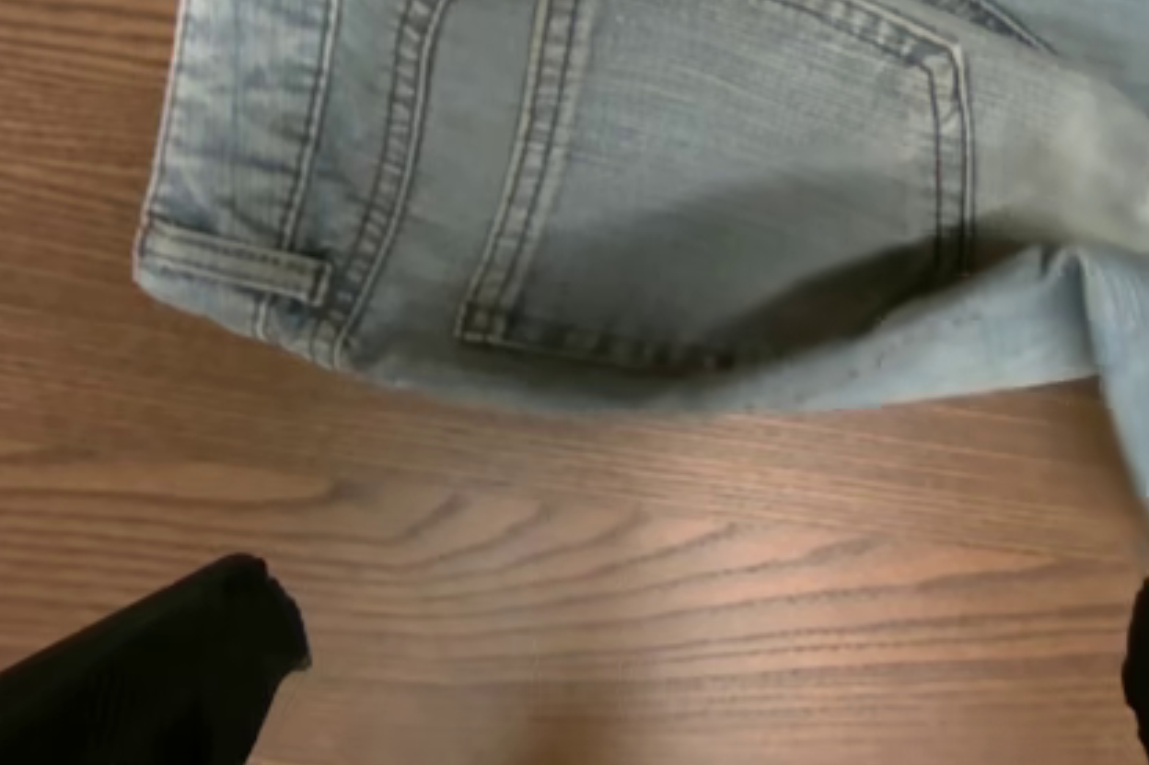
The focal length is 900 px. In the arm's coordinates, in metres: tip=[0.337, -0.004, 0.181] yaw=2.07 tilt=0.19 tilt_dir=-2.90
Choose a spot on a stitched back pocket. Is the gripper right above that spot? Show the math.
Stitched back pocket: pixel (705, 153)
Spot straight below the gripper: (675, 233)
Offset right in the image ~ 0.009 m
Offset up in the image ~ 0.025 m
Image right, in the arm's axes = (cos(yaw), sin(yaw)) = (cos(2.07), sin(2.07)) = (-0.479, 0.878)
Image up, in the arm's axes = (-sin(yaw), cos(yaw)) = (-0.878, -0.479)
Move = offset right * image right + offset up * image up = 0.009 * (-0.479, 0.878) + 0.025 * (-0.878, -0.479) = (-0.026, -0.004) m
New position = tip + move = (0.337, -0.004) + (-0.026, -0.004) = (0.311, -0.008) m
Distance to move = sqrt((-0.026)**2 + (-0.004)**2) = 0.026 m
Lined up (within 0.02 m)? 0.026 >= 0.02, so no
